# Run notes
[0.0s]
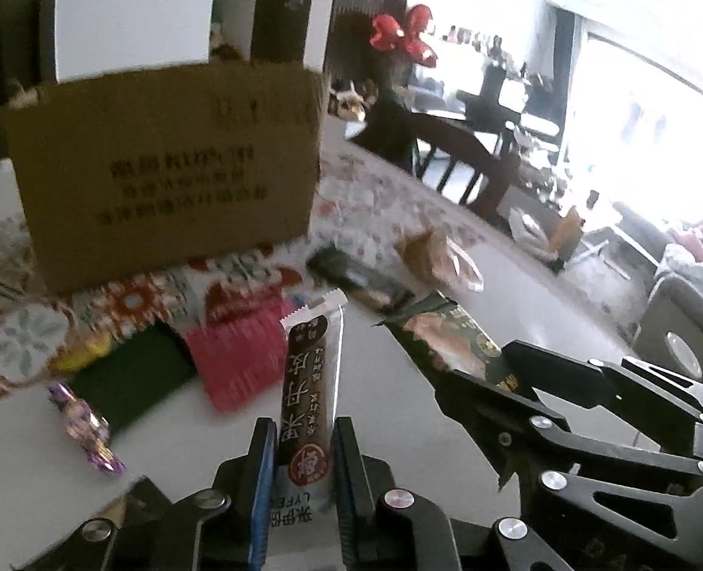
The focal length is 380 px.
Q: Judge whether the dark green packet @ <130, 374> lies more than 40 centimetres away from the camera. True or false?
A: false
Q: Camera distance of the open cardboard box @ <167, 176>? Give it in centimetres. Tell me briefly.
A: I'd say 22.8 centimetres.
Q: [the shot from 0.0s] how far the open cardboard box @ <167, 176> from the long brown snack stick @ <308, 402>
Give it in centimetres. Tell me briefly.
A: About 19.4 centimetres, straight-line.
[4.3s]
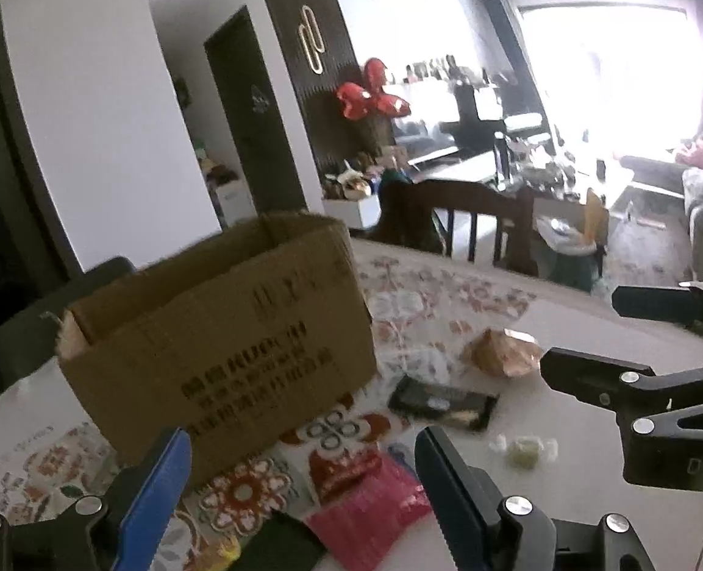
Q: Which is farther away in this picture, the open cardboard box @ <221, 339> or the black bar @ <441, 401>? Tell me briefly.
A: It would be the black bar.
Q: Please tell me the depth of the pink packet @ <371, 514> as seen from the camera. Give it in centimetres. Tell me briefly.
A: 19.5 centimetres from the camera.
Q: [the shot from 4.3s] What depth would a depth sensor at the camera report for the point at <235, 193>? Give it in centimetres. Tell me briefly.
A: The depth is 355.1 centimetres.
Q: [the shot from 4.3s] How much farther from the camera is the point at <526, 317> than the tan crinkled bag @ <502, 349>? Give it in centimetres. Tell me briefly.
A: Depth difference is 9.4 centimetres.
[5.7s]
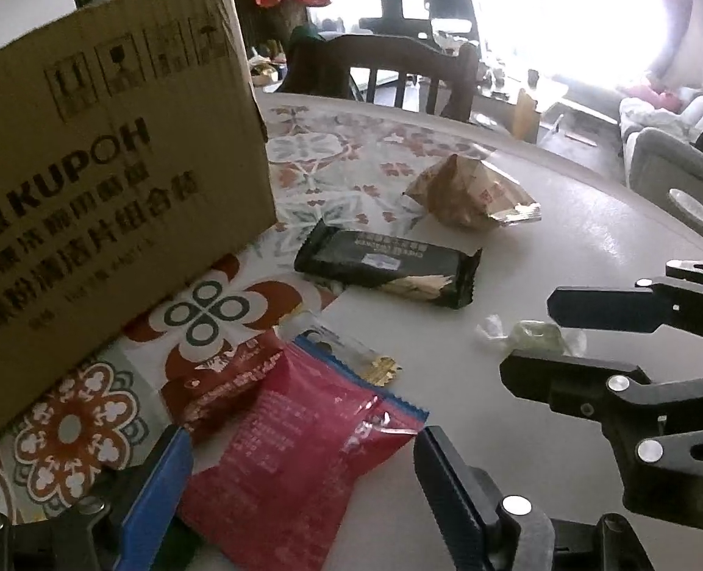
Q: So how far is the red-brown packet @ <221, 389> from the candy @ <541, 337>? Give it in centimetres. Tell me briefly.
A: I'd say 13.3 centimetres.
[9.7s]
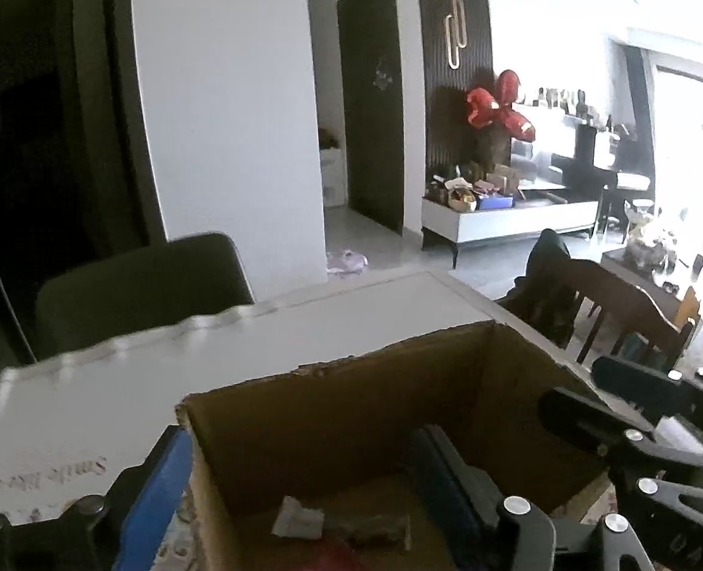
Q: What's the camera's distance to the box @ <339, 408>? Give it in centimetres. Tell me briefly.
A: Depth: 23.8 centimetres.
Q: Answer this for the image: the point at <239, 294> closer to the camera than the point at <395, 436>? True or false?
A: false
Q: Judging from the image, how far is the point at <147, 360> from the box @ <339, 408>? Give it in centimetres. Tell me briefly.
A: I'd say 35.5 centimetres.
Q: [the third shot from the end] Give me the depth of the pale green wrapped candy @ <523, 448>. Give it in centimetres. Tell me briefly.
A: Somewhere near 22.9 centimetres.
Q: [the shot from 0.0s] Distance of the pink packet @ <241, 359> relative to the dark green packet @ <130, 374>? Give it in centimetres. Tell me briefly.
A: The distance is about 6.6 centimetres.
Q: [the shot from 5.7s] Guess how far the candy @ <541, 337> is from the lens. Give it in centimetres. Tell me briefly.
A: The candy @ <541, 337> sits about 14.8 centimetres away.
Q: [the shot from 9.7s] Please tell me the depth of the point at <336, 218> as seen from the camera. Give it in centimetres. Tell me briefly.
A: Estimated at 344.4 centimetres.
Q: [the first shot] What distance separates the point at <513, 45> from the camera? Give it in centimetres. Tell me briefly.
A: Close to 317.4 centimetres.
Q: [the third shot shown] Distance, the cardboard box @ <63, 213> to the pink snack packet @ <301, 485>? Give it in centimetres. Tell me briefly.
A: About 13.5 centimetres apart.
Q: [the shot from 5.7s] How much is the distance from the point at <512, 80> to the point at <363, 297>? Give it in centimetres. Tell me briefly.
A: Close to 255.5 centimetres.
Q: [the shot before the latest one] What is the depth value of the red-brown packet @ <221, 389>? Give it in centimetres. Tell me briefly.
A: Looks like 12.5 centimetres.
